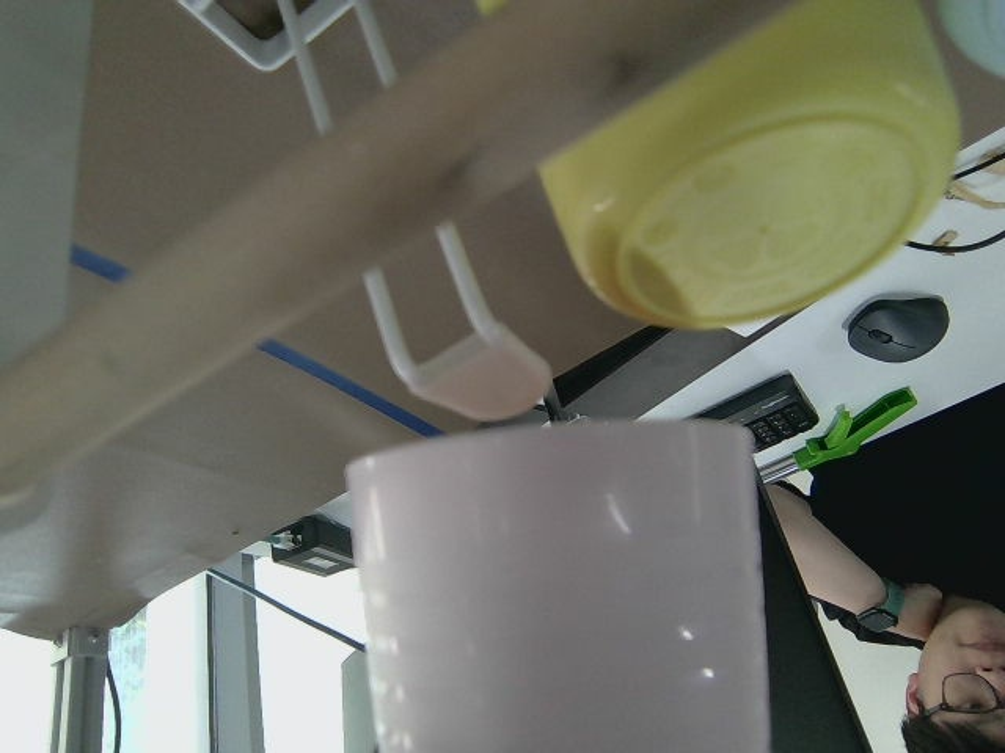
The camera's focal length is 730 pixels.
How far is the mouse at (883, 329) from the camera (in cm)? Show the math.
True size ≈ 9.6 cm
Endpoints: (848, 329), (946, 329)
Size in pixels = 946 - 848 = 98 px
Distance from the camera = focal length * true size / size in pixels = 730 * 9.6 / 98 = 71.5 cm
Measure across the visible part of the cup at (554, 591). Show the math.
True size ≈ 6.0 cm
Endpoints: (364, 601), (761, 582)
Size in pixels = sqrt((761 - 364)^2 + (601 - 582)^2) = 397 px
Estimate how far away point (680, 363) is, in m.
0.537
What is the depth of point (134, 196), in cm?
26.5
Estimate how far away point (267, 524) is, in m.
0.519
